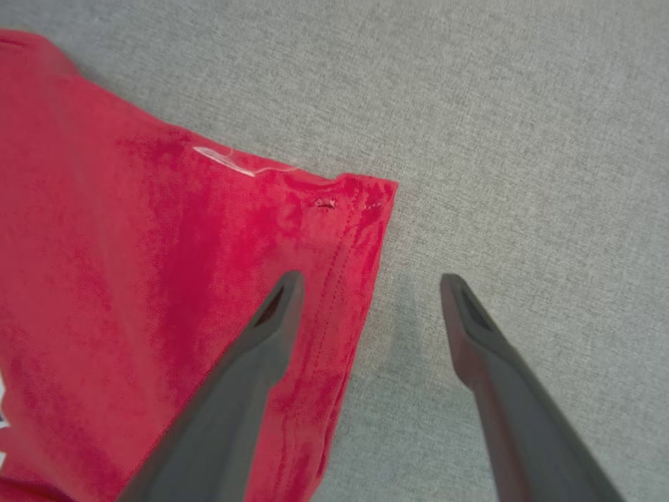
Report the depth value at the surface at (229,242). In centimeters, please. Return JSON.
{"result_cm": 15.0}
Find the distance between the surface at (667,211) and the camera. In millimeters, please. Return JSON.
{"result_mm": 162}
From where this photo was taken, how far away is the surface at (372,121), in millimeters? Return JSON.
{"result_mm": 156}
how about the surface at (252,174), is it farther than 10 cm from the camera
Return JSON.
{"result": true}
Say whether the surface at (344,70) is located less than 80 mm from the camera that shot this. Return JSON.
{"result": false}
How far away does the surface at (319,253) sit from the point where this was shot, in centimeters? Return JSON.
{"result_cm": 14.7}
